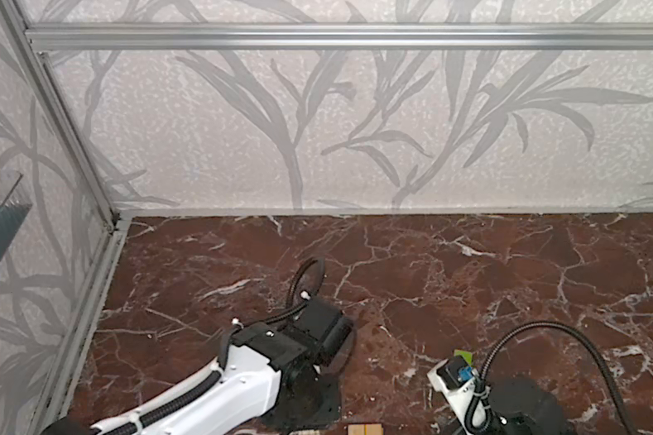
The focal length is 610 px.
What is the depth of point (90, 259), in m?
1.228
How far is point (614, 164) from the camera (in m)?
1.205
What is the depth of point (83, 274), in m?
1.197
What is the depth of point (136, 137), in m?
1.133
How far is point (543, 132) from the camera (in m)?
1.150
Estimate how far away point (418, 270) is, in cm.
115.3
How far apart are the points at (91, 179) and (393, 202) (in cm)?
59.3
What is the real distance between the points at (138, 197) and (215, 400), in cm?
83.6
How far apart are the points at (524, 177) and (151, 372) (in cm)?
79.3
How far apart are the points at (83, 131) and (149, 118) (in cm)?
12.6
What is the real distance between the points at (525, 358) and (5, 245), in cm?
78.4
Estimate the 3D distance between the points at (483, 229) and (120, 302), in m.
0.706
